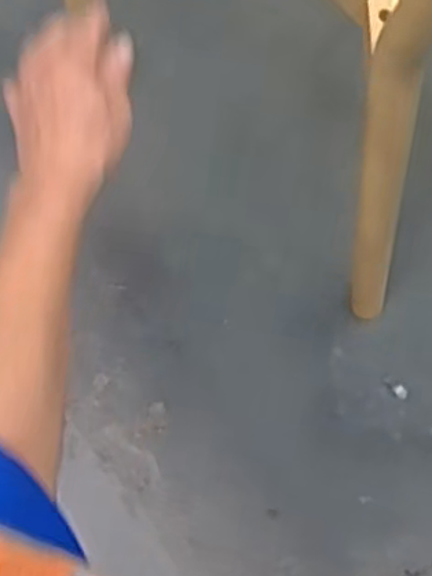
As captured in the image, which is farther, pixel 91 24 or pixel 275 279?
pixel 275 279

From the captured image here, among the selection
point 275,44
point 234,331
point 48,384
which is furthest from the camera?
point 234,331

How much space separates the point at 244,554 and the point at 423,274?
0.415m

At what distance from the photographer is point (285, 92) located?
954 millimetres

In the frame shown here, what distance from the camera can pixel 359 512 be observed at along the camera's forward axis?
1.000 meters

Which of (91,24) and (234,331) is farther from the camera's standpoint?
(234,331)

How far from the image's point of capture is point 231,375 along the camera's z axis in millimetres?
1036

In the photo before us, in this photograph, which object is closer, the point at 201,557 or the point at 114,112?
the point at 114,112

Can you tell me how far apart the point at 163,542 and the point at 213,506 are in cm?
8.0

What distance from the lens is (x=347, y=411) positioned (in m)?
1.021

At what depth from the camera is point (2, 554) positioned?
0.353 metres

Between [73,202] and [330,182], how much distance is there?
492 mm

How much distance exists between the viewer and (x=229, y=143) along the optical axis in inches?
38.84

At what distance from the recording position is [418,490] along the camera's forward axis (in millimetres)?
990

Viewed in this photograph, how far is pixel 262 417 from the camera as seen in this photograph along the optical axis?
3.390 ft

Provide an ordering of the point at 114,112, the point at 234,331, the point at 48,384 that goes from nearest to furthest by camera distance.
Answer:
1. the point at 48,384
2. the point at 114,112
3. the point at 234,331

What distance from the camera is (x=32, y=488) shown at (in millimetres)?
451

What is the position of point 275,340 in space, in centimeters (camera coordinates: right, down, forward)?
(7.5, 6.6, 102.7)

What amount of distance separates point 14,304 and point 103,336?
555mm

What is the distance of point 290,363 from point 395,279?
6.51 inches

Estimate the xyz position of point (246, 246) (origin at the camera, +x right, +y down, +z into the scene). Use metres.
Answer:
(0.038, -0.050, 1.019)

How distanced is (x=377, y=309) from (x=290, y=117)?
25.4 centimetres

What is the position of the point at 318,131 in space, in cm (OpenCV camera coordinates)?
(11.9, -18.1, 96.5)
